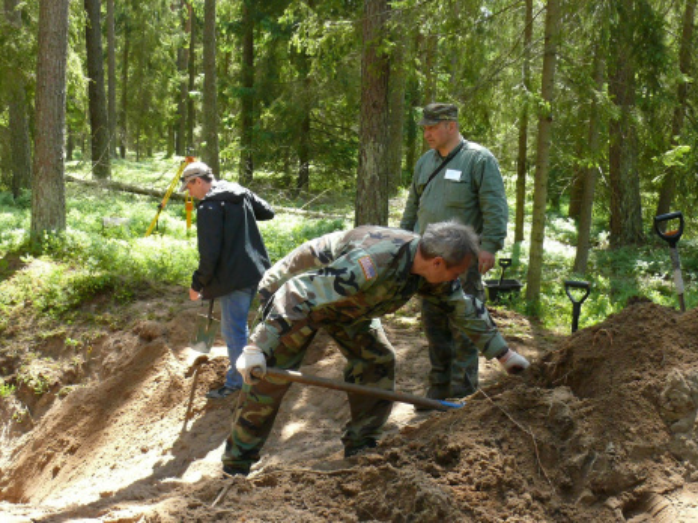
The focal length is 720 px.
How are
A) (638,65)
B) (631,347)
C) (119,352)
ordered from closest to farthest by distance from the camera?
(631,347) < (119,352) < (638,65)

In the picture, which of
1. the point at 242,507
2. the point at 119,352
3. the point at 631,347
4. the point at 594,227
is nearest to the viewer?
the point at 242,507

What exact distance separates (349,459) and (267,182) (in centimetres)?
1505

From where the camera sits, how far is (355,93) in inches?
654

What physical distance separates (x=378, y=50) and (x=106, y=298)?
462 cm

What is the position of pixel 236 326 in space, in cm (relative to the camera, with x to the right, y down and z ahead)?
(-101, 59, 640)

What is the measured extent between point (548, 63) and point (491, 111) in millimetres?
982

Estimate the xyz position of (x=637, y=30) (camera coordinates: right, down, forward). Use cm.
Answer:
(370, -297, 937)

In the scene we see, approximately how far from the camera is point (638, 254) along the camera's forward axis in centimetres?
1316

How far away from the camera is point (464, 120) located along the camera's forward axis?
914 cm

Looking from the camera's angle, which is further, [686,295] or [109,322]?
[686,295]

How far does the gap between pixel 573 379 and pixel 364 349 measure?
1.34 meters

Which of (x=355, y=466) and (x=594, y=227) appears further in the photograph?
(x=594, y=227)

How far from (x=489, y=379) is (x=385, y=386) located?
6.30 feet

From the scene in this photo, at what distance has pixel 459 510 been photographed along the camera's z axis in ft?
10.9

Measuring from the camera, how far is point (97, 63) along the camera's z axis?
796 inches

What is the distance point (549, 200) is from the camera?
1938 cm

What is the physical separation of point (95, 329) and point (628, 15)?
25.0ft

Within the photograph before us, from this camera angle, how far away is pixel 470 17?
29.5 ft

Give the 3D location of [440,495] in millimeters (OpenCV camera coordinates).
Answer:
(421, 1084, 3339)

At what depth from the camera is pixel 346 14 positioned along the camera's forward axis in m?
15.5

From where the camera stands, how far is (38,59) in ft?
32.2

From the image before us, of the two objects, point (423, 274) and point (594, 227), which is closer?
point (423, 274)
